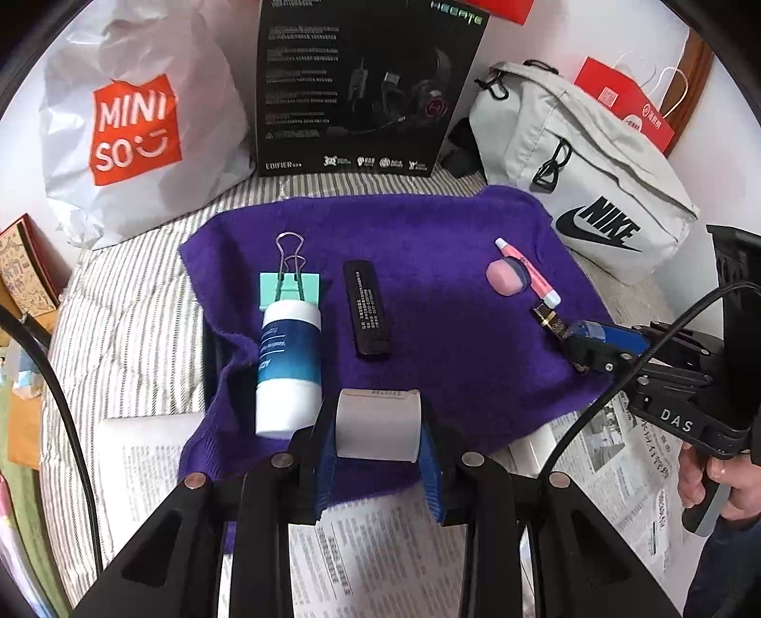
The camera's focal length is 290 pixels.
For a two-finger grasp, how wide is the white roll @ (376, 423)? Answer in a sentence.

I'd say 1.2 inches.

The white roll @ (376, 423) — depth? Tell me briefly.

3.9 inches, roughly.

From where this photo was taken, how far away is the pink eraser? Answer in a sentence.

I'd estimate 9.1 inches.

